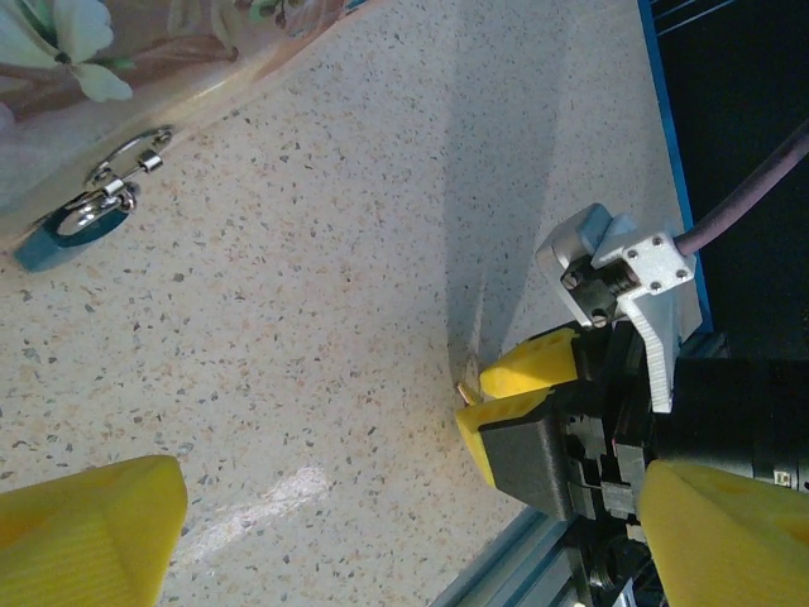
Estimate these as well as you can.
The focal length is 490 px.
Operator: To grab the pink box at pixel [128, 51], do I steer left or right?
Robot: left
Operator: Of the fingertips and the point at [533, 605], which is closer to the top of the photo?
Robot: the fingertips
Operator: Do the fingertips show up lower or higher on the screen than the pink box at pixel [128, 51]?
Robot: lower
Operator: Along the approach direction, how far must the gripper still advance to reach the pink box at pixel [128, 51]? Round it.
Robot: about 0.04 metres
